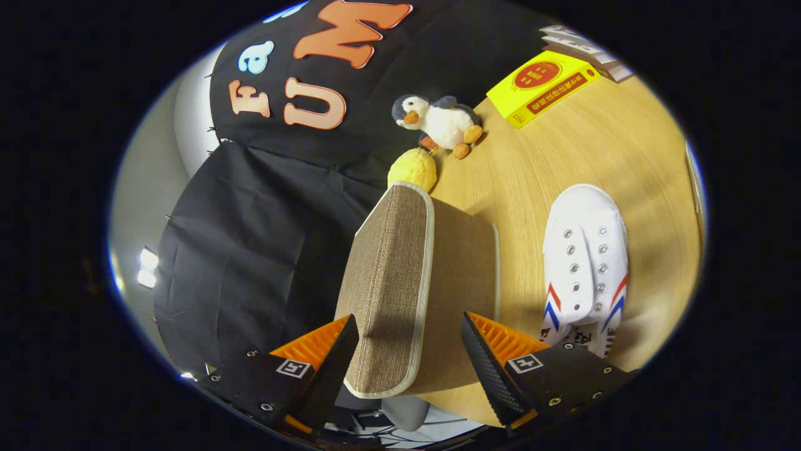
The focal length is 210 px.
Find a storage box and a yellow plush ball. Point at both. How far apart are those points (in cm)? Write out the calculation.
Storage box: at (421, 270), depth ≈ 17.9 cm
Yellow plush ball: at (413, 170), depth ≈ 48.2 cm
Offset across the image ≈ 21.6 cm
Depth offset = 48.2 − 17.9 = 30.3 cm
Distance = √(offset across the image² + depth offset²) = √(21.6² + 30.3²) = 37.2 cm
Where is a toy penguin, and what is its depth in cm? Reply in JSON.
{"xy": [446, 119], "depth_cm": 37.4}
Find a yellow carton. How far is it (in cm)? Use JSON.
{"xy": [524, 96], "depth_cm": 23.6}
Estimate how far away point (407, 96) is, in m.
0.364
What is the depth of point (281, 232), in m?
0.868
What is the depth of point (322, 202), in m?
0.997
